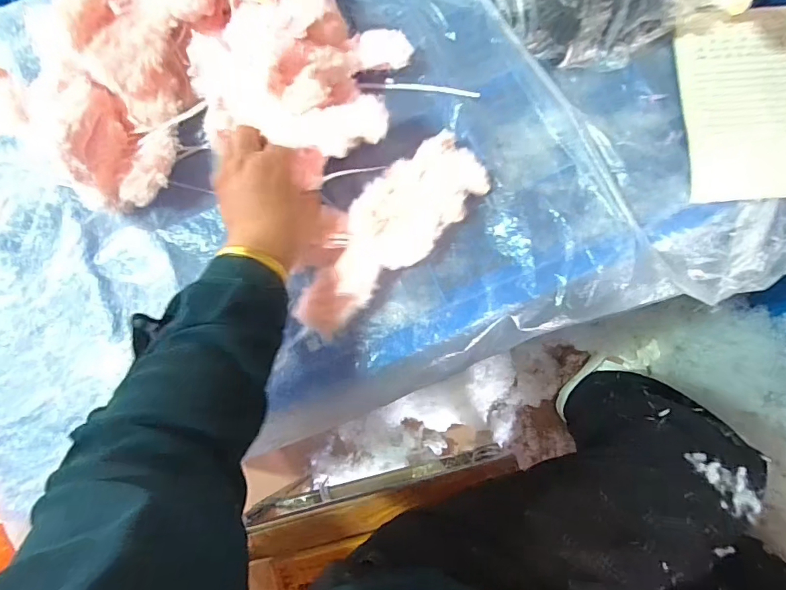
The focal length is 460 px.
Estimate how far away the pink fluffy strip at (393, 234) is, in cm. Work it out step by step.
Edge pixels: (468, 148), (300, 323)
Real size ≈ 24.4 cm
Apparent size = √((468 − 300)² + (323 − 148)²) = 243 px
Depth = focal length × real size ÷ apparent size = 460 × 24.4 ÷ 243 = 46.2 cm
